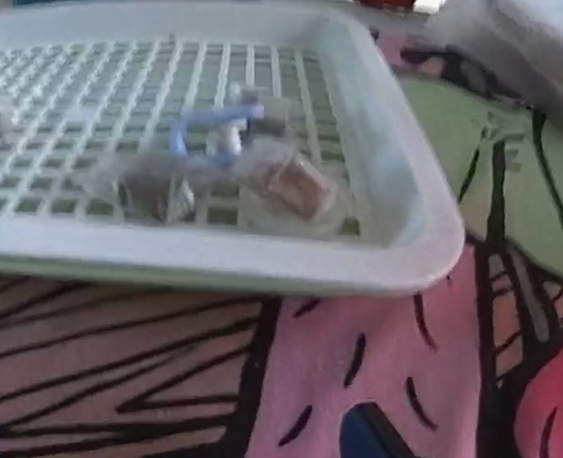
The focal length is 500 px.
Figure out whether the tray near (91, 266) or the surface at (218, 78) is nearer the camera. tray near (91, 266)
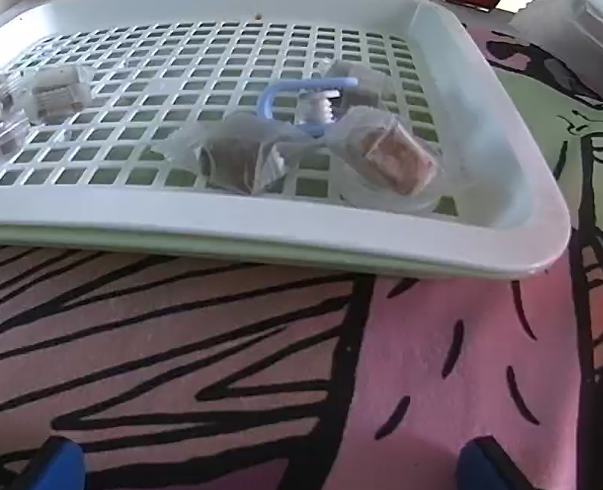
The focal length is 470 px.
Figure out whether the surface at (400, 318) or the white slotted tray near (505, 236) is nearer the camera. white slotted tray near (505, 236)
